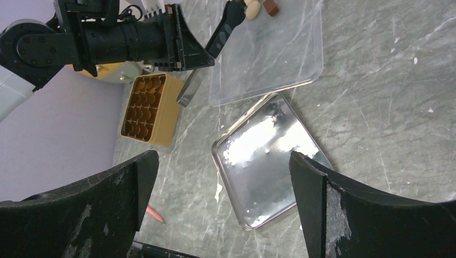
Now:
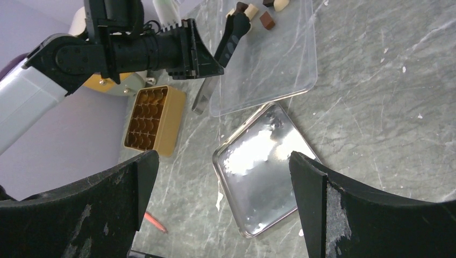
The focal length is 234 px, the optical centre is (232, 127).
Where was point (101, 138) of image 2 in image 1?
[97, 126]
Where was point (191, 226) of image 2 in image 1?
[189, 217]
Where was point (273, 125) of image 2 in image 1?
[275, 116]
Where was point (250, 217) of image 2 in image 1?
[250, 210]
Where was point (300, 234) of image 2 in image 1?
[301, 229]
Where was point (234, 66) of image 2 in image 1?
[234, 54]
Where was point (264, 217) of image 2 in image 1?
[265, 210]
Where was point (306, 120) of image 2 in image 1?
[310, 112]
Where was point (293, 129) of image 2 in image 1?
[296, 120]
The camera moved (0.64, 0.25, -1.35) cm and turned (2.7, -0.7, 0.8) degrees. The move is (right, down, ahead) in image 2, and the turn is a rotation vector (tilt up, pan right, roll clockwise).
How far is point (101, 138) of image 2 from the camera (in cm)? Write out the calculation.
In image 1: (97, 126)
Lens distortion: small
Corrected for the turn = (97, 126) rotated by (-2.7, 0.7, -0.8) degrees = (101, 139)
Parallax in y = 139 − 138 = 1 px, too small to triangulate
Estimated depth ≈ 81.4 cm
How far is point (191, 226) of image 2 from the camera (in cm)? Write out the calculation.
In image 1: (189, 217)
Lens distortion: small
Corrected for the turn = (189, 217) rotated by (-2.7, 0.7, -0.8) degrees = (192, 230)
Parallax in y = 230 − 226 = 4 px, too small to triangulate
Estimated depth ≈ 49.8 cm
